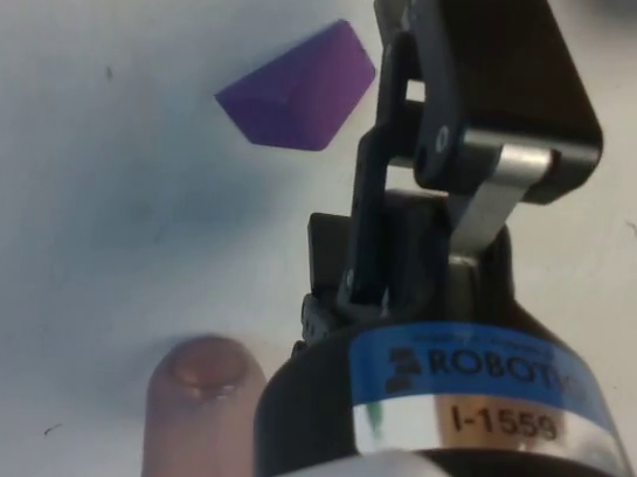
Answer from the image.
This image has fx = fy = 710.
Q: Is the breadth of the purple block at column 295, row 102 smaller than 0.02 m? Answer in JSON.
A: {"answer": false}
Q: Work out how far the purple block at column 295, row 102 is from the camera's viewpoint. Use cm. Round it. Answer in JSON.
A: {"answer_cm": 25}
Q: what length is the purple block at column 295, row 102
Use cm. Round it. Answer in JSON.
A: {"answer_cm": 6}
